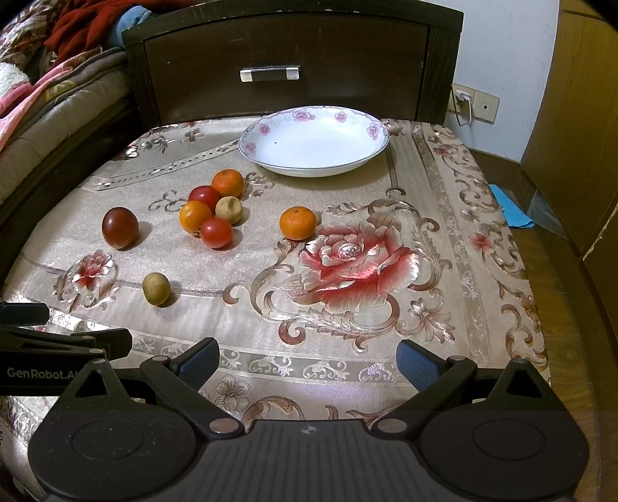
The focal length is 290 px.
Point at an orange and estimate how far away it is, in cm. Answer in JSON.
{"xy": [297, 222], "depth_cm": 23.7}
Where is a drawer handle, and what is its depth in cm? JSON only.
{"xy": [262, 73], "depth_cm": 34.5}
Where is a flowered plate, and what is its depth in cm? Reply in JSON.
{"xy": [309, 141], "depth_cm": 35.5}
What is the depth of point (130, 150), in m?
0.40
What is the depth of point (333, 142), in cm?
34.9
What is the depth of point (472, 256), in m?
0.23
